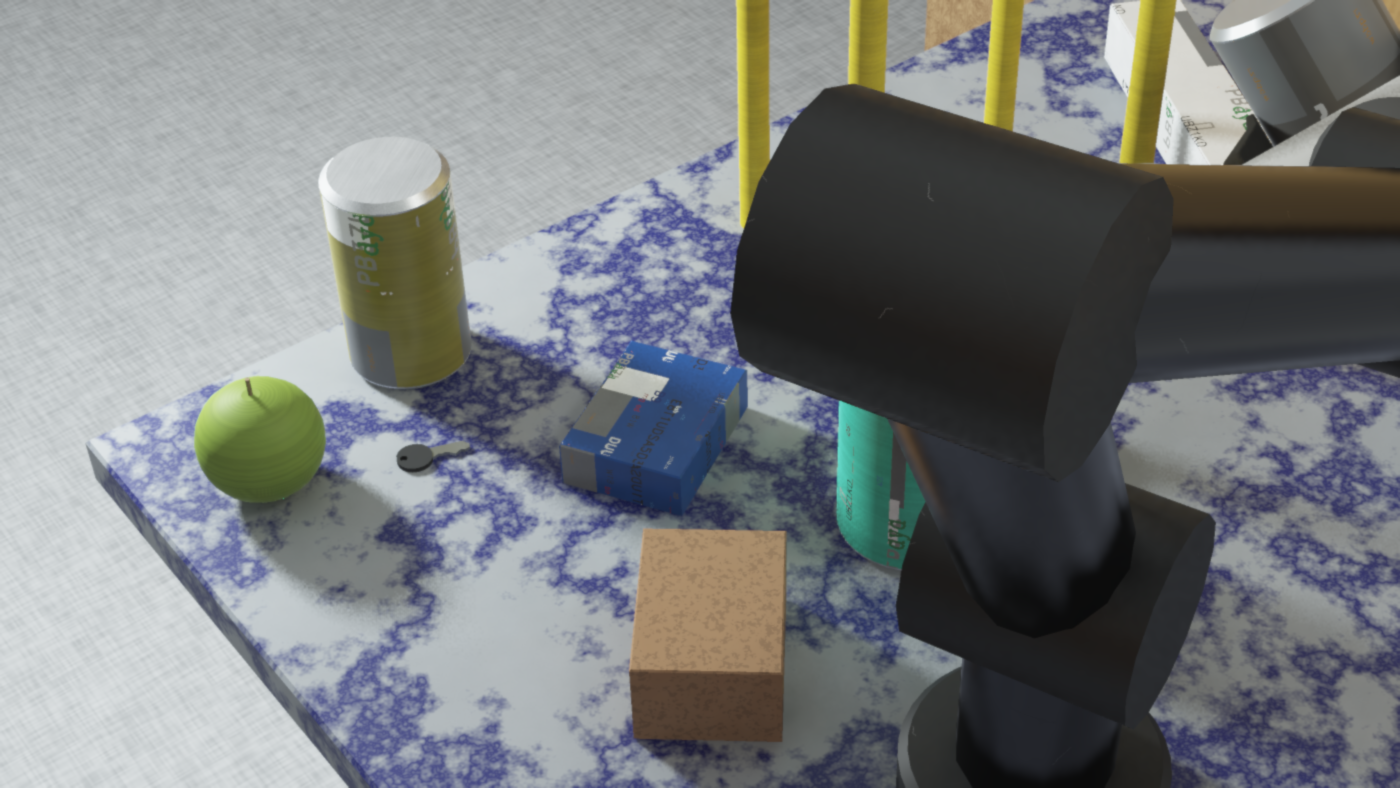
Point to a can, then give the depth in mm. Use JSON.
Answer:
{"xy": [397, 261], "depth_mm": 1064}

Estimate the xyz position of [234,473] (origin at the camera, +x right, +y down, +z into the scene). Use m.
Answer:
(-0.226, 0.039, 1.027)

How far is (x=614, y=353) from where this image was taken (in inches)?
45.01

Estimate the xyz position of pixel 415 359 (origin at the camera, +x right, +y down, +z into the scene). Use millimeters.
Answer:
(-149, -18, 1107)

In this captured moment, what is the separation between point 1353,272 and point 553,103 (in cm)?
202.3

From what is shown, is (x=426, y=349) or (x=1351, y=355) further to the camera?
(x=426, y=349)

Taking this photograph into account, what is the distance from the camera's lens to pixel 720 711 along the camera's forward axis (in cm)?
92.7

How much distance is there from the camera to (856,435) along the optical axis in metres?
0.973

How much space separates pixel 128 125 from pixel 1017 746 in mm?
2008

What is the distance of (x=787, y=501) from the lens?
1054mm

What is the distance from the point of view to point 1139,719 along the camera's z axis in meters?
0.809

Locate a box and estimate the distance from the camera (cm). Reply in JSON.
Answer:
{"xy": [709, 636], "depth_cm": 92.5}

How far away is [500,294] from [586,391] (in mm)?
98

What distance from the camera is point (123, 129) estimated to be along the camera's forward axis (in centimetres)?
260.0

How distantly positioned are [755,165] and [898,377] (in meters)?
0.638

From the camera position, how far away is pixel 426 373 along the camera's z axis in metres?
1.116

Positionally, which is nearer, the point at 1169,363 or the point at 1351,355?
the point at 1169,363

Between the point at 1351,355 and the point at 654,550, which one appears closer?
the point at 1351,355

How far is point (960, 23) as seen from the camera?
7.831ft
